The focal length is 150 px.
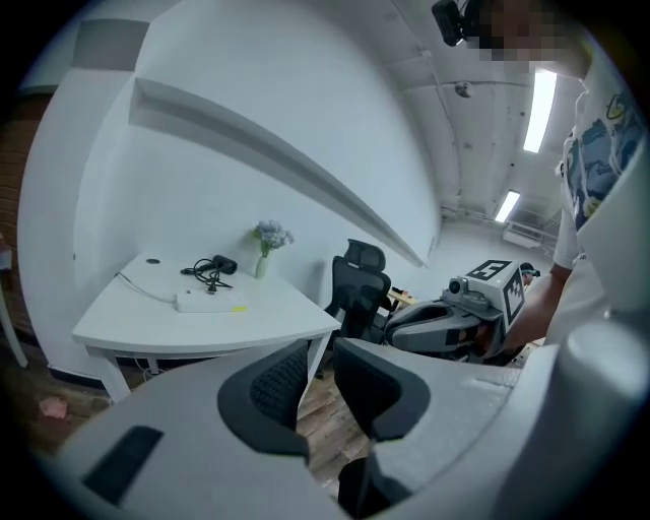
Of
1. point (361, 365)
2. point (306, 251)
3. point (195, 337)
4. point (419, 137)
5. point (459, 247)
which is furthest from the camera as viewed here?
point (459, 247)

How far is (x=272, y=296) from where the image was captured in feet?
2.192

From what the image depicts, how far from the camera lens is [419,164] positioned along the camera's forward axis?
197.3 cm

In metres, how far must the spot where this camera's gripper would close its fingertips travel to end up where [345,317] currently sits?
1.098

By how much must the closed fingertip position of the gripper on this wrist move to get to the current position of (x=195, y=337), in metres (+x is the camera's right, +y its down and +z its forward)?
(-0.311, 0.129, 0.163)

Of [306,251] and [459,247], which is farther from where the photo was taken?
[459,247]

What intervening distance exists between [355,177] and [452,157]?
242.7 cm

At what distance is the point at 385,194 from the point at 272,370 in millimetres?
1699

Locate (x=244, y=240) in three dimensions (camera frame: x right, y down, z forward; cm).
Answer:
(-46.8, -11.4, 82.5)

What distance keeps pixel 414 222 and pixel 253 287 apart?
2.524 m

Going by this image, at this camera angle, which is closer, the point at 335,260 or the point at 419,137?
the point at 335,260

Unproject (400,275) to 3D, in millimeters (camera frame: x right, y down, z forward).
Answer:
(1519, 322, 2903)

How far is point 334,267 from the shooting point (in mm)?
1273

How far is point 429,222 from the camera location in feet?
9.794

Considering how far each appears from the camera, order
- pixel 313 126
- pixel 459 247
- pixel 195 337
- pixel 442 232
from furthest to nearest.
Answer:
pixel 442 232
pixel 459 247
pixel 313 126
pixel 195 337

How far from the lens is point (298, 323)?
1.716 ft

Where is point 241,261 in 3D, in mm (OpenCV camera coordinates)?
(-496, 10, 843)

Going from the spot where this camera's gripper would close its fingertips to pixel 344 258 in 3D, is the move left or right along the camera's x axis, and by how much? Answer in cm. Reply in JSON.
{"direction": "right", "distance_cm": 14.3}

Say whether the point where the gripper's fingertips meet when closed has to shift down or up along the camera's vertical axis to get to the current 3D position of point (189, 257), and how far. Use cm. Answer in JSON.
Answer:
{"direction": "up", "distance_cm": 6.5}

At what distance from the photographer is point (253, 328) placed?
403mm

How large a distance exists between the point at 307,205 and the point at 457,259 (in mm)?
4800

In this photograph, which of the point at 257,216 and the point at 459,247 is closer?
the point at 257,216

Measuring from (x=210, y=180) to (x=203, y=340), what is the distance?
2.420 feet

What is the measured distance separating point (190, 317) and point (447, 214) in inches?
222.11

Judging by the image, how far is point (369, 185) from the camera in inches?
48.54

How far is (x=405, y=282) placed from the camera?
333.9 cm

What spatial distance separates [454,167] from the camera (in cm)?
209.3
